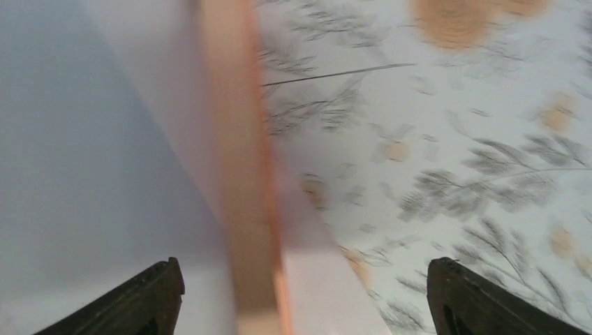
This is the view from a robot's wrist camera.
How far is the spot at (184, 276) from me, looking through this camera?
From the lens, the spot at (184, 276) is about 4.8 inches away.
At what distance from the camera does the spot at (514, 246) appear?
The spot at (514, 246) sits 5.7 inches from the camera.
Which is at less depth: the spot at (42, 242) or the spot at (474, 170)?
In the depth comparison of the spot at (42, 242) and the spot at (474, 170), the closer one is the spot at (42, 242).
Which object lies further away from the lens, the spot at (69, 162) or the spot at (486, 78)?
Between the spot at (69, 162) and the spot at (486, 78), the more distant from the lens is the spot at (486, 78).
Distance between the spot at (42, 242) and the spot at (486, 78) please
The 3D distance between the spot at (42, 242) and the spot at (486, 78) comes to 8.1 inches.
